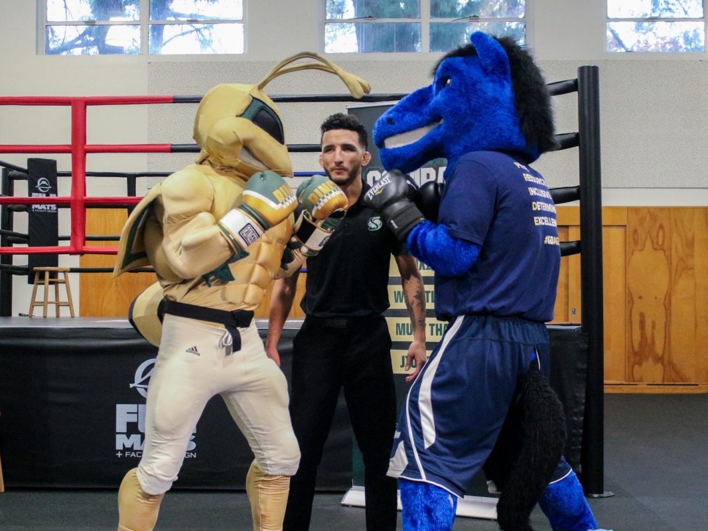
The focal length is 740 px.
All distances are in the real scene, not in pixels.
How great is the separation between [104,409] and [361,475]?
1363mm

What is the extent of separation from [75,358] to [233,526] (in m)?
1.27

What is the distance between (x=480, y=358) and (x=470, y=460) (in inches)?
11.3

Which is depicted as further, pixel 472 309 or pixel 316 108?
pixel 316 108

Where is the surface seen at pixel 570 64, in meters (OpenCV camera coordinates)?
(2.53, -2.35, 8.61)

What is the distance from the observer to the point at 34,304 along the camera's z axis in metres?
6.71

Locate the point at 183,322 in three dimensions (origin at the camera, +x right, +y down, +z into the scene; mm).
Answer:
(-515, 173, 2231)

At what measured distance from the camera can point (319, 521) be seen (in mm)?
3313

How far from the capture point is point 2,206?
5.87 meters

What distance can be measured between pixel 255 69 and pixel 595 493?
6411mm

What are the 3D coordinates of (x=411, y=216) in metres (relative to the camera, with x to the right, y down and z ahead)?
(0.18, -0.15, 2.26)

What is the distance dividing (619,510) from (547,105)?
7.08 feet

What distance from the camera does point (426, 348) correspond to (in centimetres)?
357

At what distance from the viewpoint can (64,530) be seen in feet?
10.2

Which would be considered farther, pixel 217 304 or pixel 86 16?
pixel 86 16

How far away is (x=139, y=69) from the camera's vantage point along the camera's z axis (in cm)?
867

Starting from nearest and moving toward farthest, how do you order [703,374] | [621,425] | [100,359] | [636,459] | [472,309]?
1. [472,309]
2. [100,359]
3. [636,459]
4. [621,425]
5. [703,374]

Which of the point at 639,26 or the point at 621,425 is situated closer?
the point at 621,425

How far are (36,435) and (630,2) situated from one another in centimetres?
808

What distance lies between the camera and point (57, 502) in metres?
3.59

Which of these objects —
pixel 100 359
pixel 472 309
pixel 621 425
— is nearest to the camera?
pixel 472 309

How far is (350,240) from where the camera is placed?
2.83 m

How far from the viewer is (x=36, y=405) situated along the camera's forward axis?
3.80 metres
